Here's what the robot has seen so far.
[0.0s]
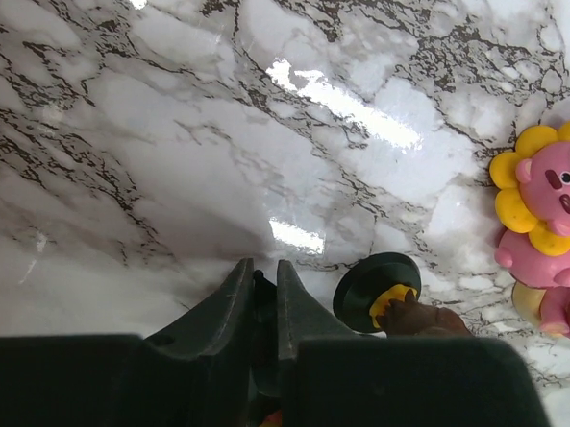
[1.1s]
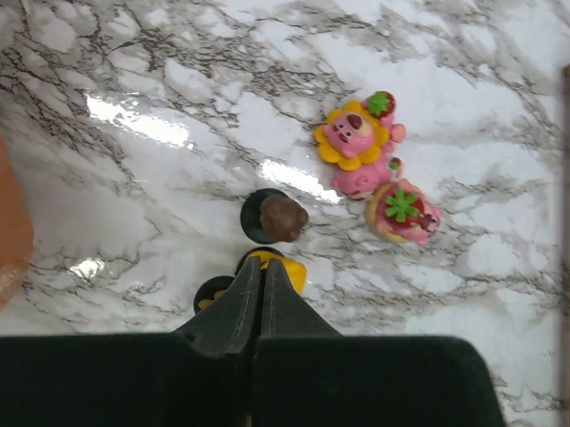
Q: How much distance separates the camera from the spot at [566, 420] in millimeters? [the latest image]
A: 447 millimeters
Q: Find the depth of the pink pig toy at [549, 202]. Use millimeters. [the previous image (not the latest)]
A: 152 millimeters
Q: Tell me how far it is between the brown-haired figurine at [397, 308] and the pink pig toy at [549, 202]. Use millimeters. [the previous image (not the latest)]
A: 75 millimeters
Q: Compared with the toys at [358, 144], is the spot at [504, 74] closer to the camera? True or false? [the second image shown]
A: False
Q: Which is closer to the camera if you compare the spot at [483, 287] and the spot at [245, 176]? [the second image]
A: The spot at [245, 176]
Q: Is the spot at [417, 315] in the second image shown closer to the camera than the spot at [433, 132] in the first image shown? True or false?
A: False
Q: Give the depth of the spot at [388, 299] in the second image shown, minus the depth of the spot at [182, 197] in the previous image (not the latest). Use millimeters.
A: 217 millimeters
